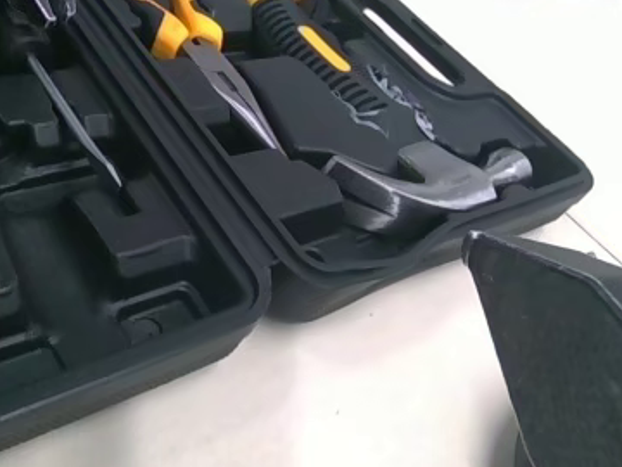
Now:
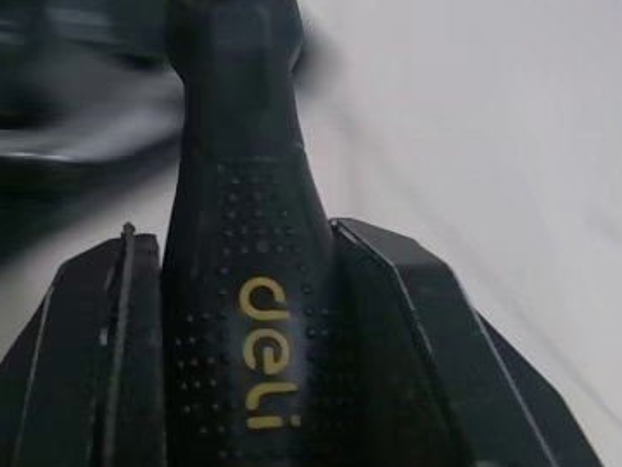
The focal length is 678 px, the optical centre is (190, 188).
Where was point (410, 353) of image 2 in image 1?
on the gripper
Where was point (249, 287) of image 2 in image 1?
moved
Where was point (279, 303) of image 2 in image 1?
moved
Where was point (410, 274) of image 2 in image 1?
on the gripper
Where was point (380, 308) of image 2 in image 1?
on the gripper
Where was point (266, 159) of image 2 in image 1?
moved
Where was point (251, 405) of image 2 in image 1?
moved
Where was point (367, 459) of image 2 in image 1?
on the gripper
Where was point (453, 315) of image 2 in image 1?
on the gripper
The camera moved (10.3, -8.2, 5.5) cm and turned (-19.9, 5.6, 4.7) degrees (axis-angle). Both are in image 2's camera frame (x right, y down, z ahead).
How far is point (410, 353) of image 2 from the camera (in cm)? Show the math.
Same point in image 1: it moves with the camera, so can't triangulate
Estimated depth ~ 6.4 cm
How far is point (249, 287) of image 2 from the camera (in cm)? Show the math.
Same point in image 1: it moved, so can't triangulate
Estimated depth ~ 7.7 cm
